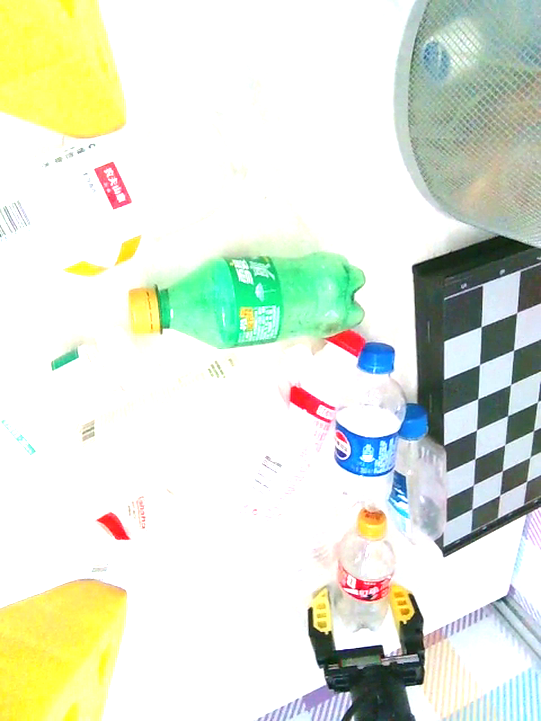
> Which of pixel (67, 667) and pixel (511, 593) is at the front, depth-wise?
pixel (67, 667)
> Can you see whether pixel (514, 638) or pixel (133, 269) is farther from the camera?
pixel (514, 638)
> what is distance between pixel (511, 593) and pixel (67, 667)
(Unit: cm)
89.1 cm
